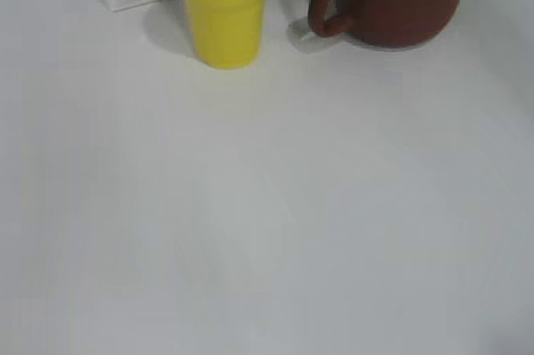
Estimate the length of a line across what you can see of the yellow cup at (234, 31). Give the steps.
Actual size ≈ 4.6 cm
Opposite edges: (192, 31), (260, 31)
Size in the image = 260 - 192 = 68 px
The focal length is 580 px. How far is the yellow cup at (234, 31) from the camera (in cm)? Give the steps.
Distance = focal length · actual size / size in the image = 580 · 4.6 / 68 = 39.2 cm
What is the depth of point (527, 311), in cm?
30.9
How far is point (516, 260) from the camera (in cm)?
32.6
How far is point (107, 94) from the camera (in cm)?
40.1
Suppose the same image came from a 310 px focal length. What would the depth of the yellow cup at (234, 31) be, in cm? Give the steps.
Distance = focal length · actual size / size in the image = 310 · 4.6 / 68 = 21.0 cm
